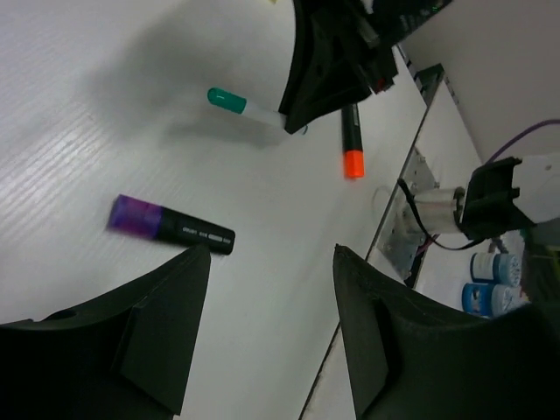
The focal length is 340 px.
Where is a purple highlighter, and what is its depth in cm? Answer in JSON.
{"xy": [136, 218], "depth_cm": 25.1}
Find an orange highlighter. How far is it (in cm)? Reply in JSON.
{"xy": [353, 148], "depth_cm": 43.6}
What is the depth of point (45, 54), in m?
0.232
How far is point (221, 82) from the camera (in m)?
0.326
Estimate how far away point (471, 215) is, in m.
0.430
